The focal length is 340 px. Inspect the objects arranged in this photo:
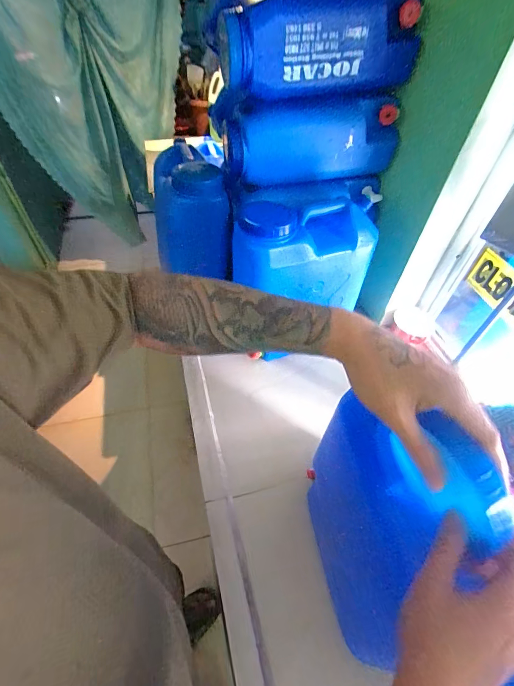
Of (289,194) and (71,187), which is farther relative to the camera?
(71,187)

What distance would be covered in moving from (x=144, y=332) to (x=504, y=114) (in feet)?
2.574

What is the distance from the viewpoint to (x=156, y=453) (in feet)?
4.782

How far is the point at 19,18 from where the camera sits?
1.153m

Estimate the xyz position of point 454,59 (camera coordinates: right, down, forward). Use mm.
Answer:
(444, -637, 771)

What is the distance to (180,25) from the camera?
1451 millimetres

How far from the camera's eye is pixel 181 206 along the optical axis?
3.138ft

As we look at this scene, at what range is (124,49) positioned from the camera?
4.348 feet

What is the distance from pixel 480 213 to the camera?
2.685 feet

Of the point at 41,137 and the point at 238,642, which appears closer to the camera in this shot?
the point at 238,642

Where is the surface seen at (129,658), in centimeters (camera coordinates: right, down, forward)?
(-10.5, 25.6, 27.5)

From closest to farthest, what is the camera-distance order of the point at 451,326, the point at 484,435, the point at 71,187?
the point at 484,435 → the point at 451,326 → the point at 71,187

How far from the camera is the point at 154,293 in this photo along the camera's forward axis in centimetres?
32.3

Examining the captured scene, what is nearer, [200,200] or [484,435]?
[484,435]

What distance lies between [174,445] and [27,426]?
4.219 feet

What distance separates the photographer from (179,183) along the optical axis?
87.0 cm

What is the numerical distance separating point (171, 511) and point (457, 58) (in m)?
1.612

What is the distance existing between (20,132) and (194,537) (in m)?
1.828

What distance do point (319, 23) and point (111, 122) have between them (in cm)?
120.0

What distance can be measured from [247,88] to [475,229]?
62.8 centimetres

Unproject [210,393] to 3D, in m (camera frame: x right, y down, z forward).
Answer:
(-0.125, 0.136, 0.901)

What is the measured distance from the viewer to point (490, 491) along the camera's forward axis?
0.261 meters

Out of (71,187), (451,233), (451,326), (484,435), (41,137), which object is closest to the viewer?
(484,435)
